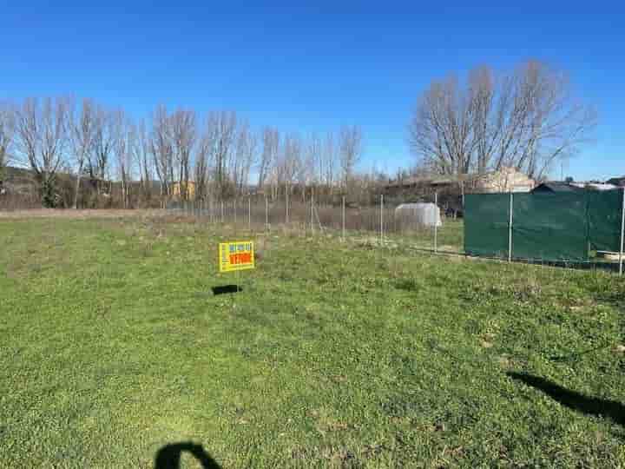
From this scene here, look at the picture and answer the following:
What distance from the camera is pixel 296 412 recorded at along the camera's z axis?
2904 millimetres

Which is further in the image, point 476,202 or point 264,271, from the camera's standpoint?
point 476,202

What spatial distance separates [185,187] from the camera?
1996 inches

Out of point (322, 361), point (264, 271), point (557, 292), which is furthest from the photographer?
point (264, 271)

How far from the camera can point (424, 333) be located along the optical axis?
14.7ft

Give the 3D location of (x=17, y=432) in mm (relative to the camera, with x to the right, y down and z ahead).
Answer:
(-2093, 1403, 2656)

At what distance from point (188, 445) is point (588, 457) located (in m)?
2.53

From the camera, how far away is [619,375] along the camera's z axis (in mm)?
3311

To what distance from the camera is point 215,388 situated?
10.8ft

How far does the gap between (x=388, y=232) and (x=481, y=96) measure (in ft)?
93.1

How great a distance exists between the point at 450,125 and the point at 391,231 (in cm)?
2758

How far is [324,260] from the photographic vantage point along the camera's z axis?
9.46 meters

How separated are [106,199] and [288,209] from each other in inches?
1440

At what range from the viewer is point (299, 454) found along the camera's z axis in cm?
240

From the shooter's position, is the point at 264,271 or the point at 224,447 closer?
the point at 224,447

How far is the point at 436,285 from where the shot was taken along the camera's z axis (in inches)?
264

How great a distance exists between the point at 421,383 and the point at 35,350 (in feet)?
13.6

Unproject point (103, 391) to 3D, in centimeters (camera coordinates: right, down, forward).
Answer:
(-180, 135, 323)

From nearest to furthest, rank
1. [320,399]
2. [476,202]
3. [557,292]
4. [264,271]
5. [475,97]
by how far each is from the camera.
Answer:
1. [320,399]
2. [557,292]
3. [264,271]
4. [476,202]
5. [475,97]

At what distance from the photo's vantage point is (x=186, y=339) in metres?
4.49

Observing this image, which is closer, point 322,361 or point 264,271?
point 322,361

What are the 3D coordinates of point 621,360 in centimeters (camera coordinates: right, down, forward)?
(297, 121, 359)

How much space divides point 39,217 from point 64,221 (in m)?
7.24
